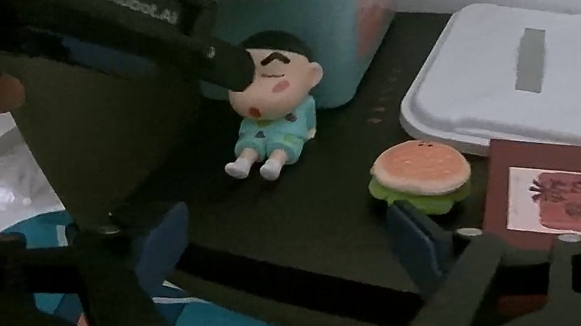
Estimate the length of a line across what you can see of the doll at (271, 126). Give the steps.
Actual size ≈ 11.5 cm
Opposite edges: (265, 178), (282, 32)
Size in the image = √((282 − 265)² + (178 − 32)²) = 147 px
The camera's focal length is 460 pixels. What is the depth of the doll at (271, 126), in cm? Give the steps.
Distance = focal length × actual size ÷ size in the image = 460 × 11.5 ÷ 147 = 36.0 cm
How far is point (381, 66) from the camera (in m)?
0.462
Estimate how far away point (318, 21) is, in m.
0.356
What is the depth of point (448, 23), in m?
0.494
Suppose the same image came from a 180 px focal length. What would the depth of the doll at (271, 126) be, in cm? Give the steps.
Distance = focal length × actual size ÷ size in the image = 180 × 11.5 ÷ 147 = 14.1 cm
